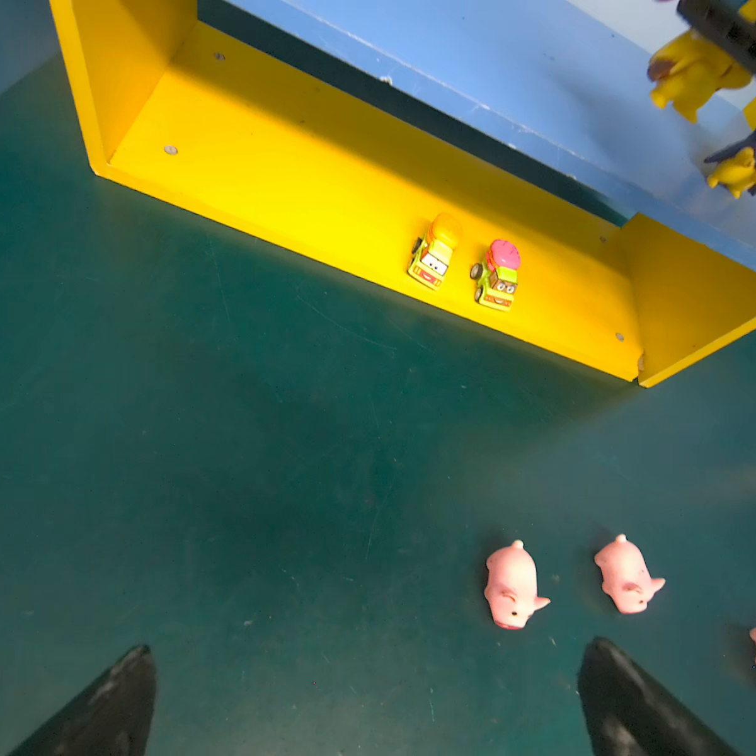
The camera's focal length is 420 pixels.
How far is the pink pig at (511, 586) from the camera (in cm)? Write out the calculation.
True size ~ 3.3 cm
Opposite edges: (486, 598), (536, 576)
Apparent size = sqrt((536 - 486)**2 + (598 - 576)**2) = 55 px
Distance from the camera = focal length * true size / apparent size = 420 * 3.3 / 55 = 25.2 cm
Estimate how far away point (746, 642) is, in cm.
33.2
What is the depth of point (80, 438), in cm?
23.3
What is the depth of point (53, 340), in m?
0.248
